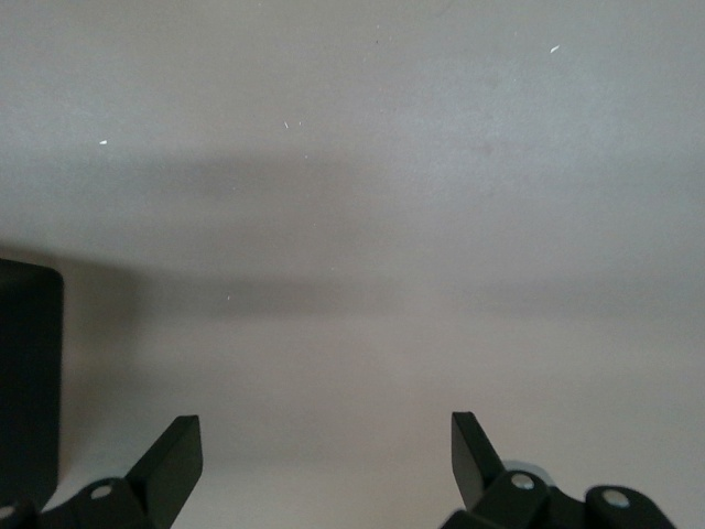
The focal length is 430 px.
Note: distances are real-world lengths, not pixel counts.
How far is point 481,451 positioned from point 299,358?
256 millimetres

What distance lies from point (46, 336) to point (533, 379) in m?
0.400

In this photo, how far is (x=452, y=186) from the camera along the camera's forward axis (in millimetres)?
324

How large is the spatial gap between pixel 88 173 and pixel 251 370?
201mm

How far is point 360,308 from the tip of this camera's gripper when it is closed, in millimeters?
188

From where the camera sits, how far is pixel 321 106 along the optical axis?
1.015 ft

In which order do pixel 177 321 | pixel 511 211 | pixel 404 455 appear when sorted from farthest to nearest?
pixel 404 455
pixel 177 321
pixel 511 211

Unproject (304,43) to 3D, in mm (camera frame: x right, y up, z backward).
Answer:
(-36, 157, -299)

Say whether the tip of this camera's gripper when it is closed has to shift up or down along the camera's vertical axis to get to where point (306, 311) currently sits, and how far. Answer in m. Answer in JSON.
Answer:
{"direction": "up", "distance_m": 0.023}

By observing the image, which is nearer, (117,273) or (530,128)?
(530,128)

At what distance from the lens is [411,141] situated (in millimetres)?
316

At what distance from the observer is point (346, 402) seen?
37.2 centimetres

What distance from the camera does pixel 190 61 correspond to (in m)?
0.302

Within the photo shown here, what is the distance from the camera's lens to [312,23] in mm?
296

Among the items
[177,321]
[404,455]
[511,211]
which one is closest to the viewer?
[511,211]

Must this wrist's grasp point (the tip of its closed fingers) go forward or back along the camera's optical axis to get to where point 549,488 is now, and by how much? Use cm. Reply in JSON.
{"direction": "back", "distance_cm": 6.1}

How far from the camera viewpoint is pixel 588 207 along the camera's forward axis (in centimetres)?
32.8

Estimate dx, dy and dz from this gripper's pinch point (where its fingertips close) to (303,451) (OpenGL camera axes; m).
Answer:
(-0.036, -0.108, -0.221)

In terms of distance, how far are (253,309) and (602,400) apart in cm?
31.2

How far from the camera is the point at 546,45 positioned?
299mm

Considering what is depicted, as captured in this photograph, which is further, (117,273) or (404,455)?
(404,455)

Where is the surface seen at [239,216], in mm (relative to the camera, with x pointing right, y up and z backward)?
(-90, 39, -330)

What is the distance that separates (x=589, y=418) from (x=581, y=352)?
0.067 meters

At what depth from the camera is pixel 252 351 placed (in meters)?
0.359

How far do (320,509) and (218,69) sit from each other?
38.9cm

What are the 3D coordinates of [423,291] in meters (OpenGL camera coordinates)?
(0.055, -0.020, -0.346)
